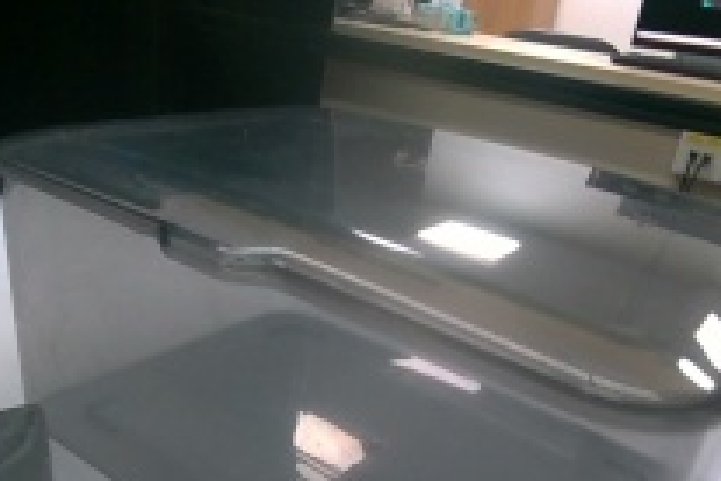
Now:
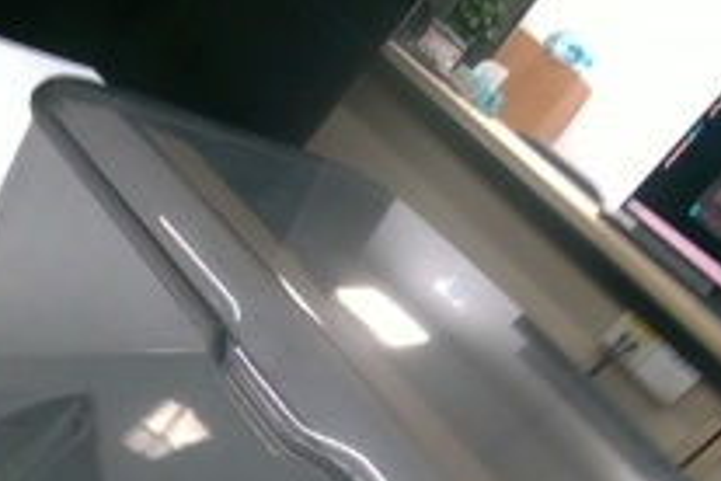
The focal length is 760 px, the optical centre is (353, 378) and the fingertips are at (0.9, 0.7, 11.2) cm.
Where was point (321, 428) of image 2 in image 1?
[247, 246]
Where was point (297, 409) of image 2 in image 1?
[225, 242]
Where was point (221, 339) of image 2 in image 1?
[163, 233]
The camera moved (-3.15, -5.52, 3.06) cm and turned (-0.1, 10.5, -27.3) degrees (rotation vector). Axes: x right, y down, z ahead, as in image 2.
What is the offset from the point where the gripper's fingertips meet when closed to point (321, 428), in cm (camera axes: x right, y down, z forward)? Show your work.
Same point in image 1: (247, 246)
Lens distortion: small
With the camera's turn undone = (247, 246) rotated by (0.1, -10.5, 27.3) degrees = (182, 172)
Parallax in y = 172 - 428 = -256 px
Pixels from centre = 172 - 378 = -206 px
Depth = (focal length * move down - pixels from centre * move ahead) / parallax = (760 * (-5.52) - (-206) * 3.06) / (-256) = (-4195.2 - (-630.36)) / (-256) = -3564.84 / (-256) = 13.9 cm
Right of the camera = (x - centre x) * depth / focal length = (321 - 353) * 13.9 / 760 = -0.6 cm
Down from the camera = (y - centre y) * depth / focal length = (428 - 378) * 13.9 / 760 = 0.9 cm
From the fingertips = (right, down, depth) - fingertips = (-0.6, 0.9, 13.9) - (0.9, 0.7, 11.2) = (-1.5, 0.2, 2.7) cm
Would the fingertips close on that exact spot? no
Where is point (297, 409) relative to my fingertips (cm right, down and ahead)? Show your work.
Same point in image 1: (225, 242)
Lens distortion: small
With the camera's turn undone = (225, 242) rotated by (0.1, -10.5, 27.3) degrees = (163, 156)
Parallax in y = 156 - 409 = -253 px
Pixels from centre = 156 - 378 = -222 px
Depth = (focal length * move down - pixels from centre * move ahead) / parallax = (760 * (-5.52) - (-222) * 3.06) / (-253) = (-4195.2 - (-679.32)) / (-253) = -3515.88 / (-253) = 13.9 cm
Right of the camera = (x - centre x) * depth / focal length = (297 - 353) * 13.9 / 760 = -1.0 cm
Down from the camera = (y - centre y) * depth / focal length = (409 - 378) * 13.9 / 760 = 0.6 cm
From the fingertips = (right, down, depth) - fingertips = (-1.0, 0.6, 13.9) - (0.9, 0.7, 11.2) = (-1.9, -0.1, 2.7) cm
Would the fingertips close on that exact spot? no
